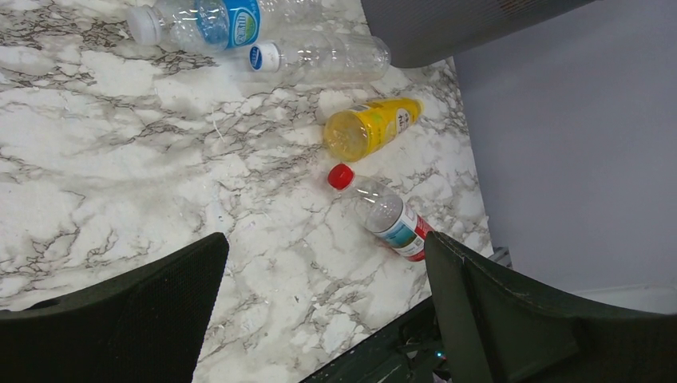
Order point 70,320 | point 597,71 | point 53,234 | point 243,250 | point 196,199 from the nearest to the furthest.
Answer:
point 70,320
point 53,234
point 196,199
point 243,250
point 597,71

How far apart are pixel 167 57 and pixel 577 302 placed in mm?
393

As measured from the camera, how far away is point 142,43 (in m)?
0.307

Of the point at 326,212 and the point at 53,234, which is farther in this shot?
the point at 326,212

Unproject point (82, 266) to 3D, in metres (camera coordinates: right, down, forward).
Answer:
(-0.214, 0.058, 0.283)

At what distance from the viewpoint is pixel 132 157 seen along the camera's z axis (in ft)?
1.045

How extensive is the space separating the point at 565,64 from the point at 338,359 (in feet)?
2.169

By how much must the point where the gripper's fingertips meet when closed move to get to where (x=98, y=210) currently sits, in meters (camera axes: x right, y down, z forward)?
(-0.202, -0.006, 0.147)

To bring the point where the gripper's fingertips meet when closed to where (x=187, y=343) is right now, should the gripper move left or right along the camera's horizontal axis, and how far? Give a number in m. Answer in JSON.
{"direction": "left", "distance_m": 0.042}

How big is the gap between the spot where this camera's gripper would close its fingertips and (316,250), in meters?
0.301

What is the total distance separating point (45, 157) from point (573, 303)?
0.358 meters

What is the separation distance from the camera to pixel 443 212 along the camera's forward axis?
25.69 inches

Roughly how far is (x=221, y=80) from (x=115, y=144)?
0.133 metres

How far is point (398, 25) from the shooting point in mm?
535

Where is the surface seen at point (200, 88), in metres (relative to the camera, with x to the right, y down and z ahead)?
(-0.151, -0.116, 0.370)

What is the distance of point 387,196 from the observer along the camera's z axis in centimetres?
47.6

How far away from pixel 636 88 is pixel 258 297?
69.5cm

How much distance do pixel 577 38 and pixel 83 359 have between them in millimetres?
809

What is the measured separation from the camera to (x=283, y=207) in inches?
16.53

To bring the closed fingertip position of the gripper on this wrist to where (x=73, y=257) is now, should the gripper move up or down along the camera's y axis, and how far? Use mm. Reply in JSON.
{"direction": "down", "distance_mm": 32}

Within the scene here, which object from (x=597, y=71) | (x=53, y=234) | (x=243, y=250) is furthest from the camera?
(x=597, y=71)

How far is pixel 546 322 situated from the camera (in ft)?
0.211

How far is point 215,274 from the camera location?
136 mm

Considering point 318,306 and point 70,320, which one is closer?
point 70,320

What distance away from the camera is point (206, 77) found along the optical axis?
0.375m

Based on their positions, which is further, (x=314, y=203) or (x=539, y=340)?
(x=314, y=203)

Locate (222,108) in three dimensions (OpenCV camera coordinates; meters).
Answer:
(-0.133, -0.097, 0.384)
